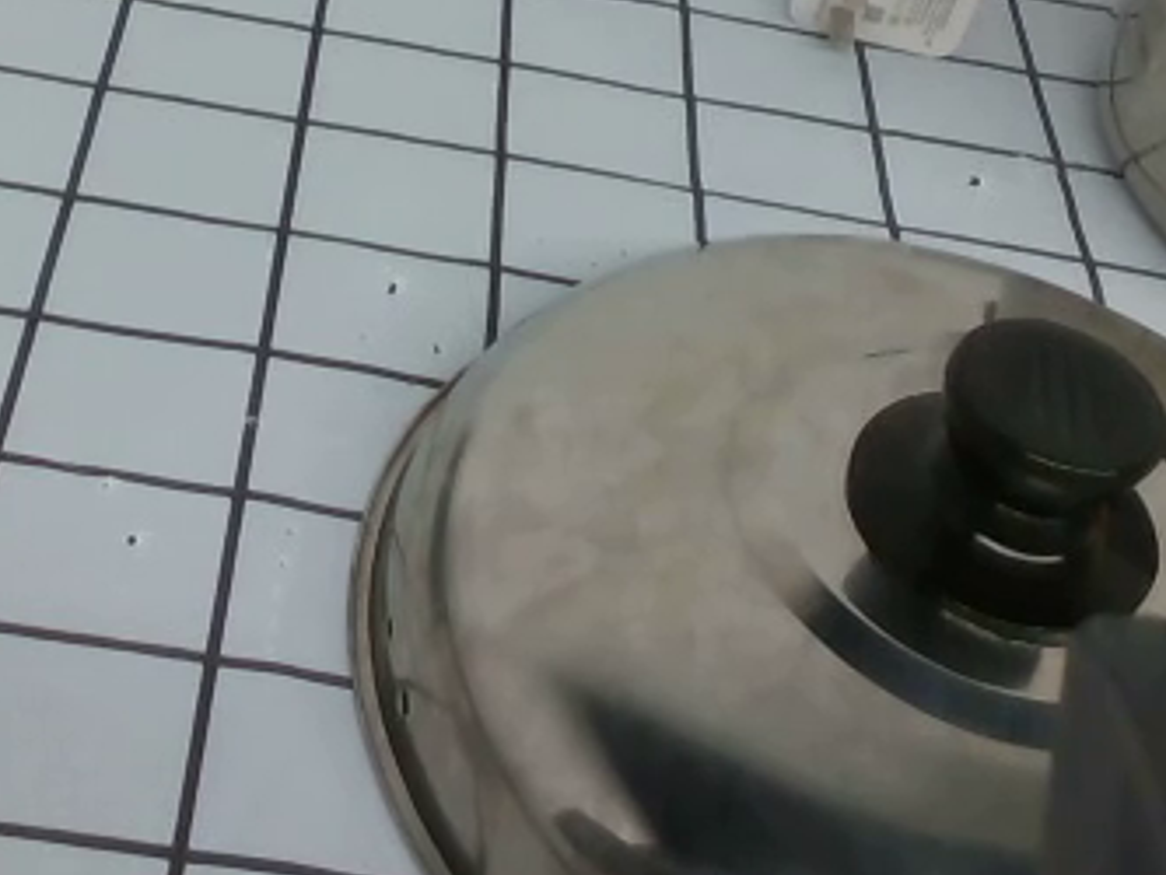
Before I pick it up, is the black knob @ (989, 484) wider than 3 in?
no
